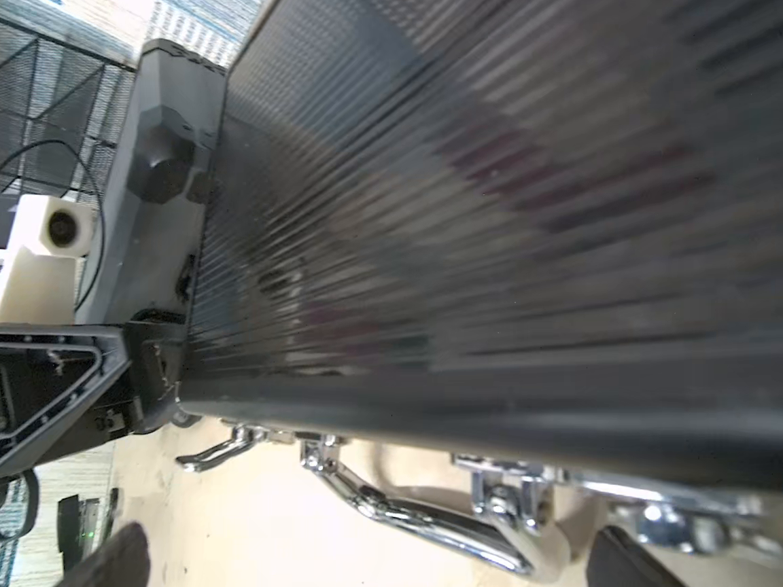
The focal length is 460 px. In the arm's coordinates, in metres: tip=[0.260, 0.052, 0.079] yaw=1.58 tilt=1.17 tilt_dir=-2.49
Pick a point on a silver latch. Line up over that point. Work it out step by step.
Silver latch: pixel (504, 496)
Where the gripper would land: (519, 538)
Error right in the image ≈ 0.006 m (measured parallel to the ground, though from here the point appears left of the landing spot)
Error up in the image ≈ 0.010 m
Image right, in the arm's axes = (cos(yaw), sin(yaw)) = (cos(1.58), sin(1.58)) = (-0.009, 1.000)
Image up, in the arm's axes = (-sin(yaw), cos(yaw)) = (-1.000, -0.009)
Move = error right * image right + error up * image up = 0.006 * (-0.009, 1.000) + 0.010 * (-1.000, -0.009) = (-0.010, 0.006) m
Goal = tip + move = (0.260, 0.052) + (-0.010, 0.006) = (0.250, 0.058) m
Length of the move = sqrt((-0.010)^2 + 0.006^2) = 0.012 m
Lined up before the move (within 0.02 m)? 0.012 < 0.02, so yes
